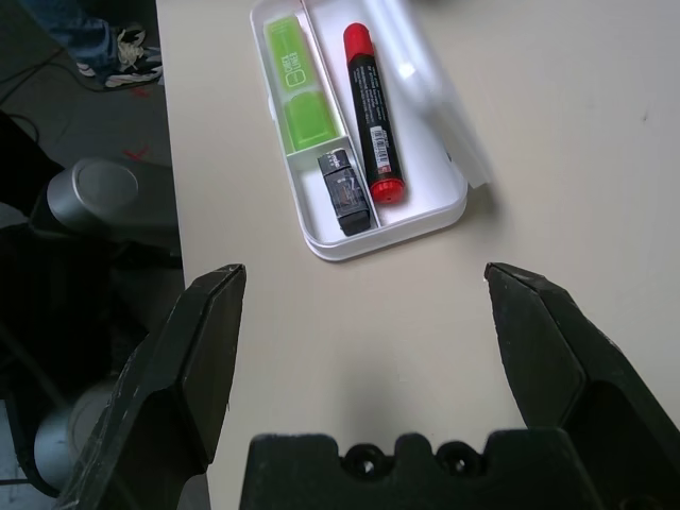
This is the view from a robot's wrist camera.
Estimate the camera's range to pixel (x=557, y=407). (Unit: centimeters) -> 8.3 cm
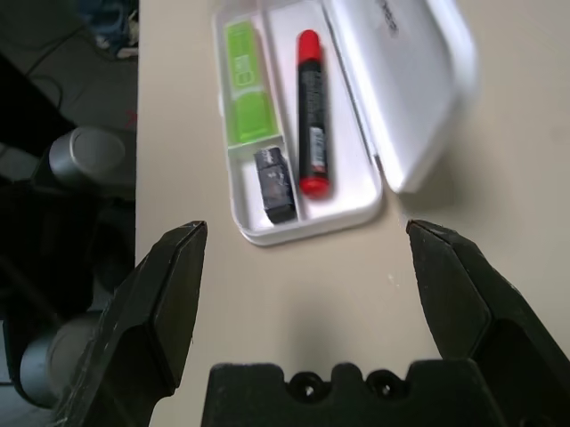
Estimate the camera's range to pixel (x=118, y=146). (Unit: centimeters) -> 43.8 cm
